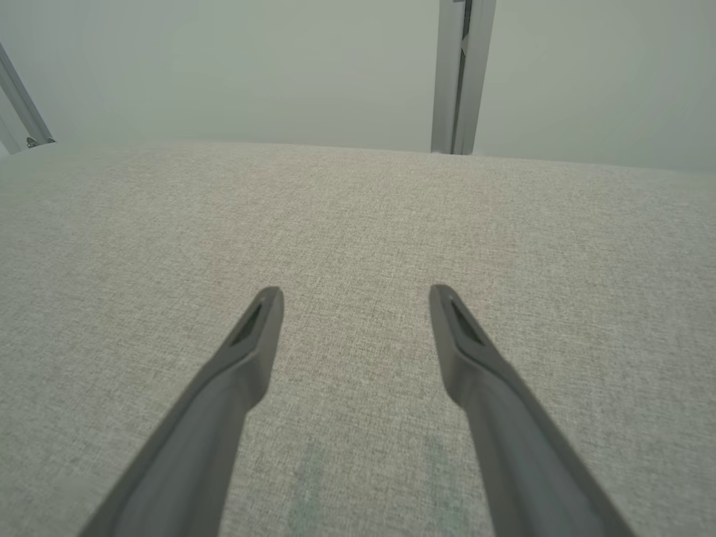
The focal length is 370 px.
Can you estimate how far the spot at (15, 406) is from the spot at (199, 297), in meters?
I'd say 0.103 meters.
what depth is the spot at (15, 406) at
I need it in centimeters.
It's roughly 17.1 centimeters from the lens.
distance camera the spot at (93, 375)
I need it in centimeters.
I'd say 18.0 centimeters.
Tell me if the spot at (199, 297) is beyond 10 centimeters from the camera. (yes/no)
Yes.
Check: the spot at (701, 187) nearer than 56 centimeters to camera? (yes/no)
Yes.
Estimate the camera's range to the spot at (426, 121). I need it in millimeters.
635 millimeters from the camera.
